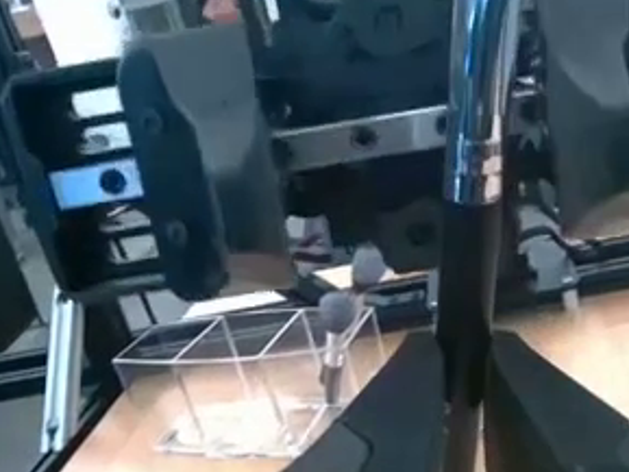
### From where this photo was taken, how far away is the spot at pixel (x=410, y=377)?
Roughly 9 centimetres

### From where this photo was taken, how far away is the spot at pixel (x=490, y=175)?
Roughly 9 centimetres

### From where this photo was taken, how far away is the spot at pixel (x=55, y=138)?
Roughly 17 centimetres

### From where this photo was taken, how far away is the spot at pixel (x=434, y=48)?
Roughly 16 centimetres

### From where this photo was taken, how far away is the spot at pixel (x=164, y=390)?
Roughly 63 centimetres

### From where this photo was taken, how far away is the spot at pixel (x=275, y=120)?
Roughly 17 centimetres

